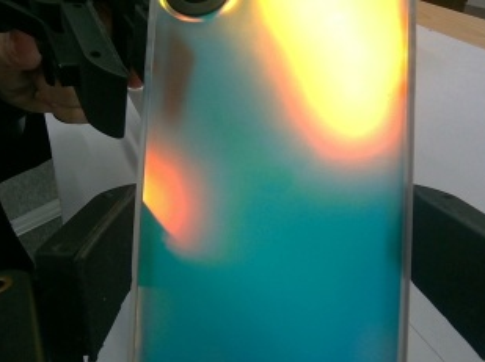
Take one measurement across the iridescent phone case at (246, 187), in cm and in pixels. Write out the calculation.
Physical span ≈ 6.3 cm
Opposite edges: (138, 186), (408, 189)
Span in the image = √((408 − 138)² + (189 − 186)²) = 270 px
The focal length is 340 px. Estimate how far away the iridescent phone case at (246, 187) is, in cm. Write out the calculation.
Distance from the camera = focal length × physical span ÷ span in the image = 340 × 6.3 ÷ 270 = 7.9 cm
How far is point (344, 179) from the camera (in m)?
0.079
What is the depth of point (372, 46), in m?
0.081
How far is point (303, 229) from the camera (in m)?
0.079
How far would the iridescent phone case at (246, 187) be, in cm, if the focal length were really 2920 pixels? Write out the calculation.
Distance from the camera = focal length × physical span ÷ span in the image = 2920 × 6.3 ÷ 270 = 68.1 cm
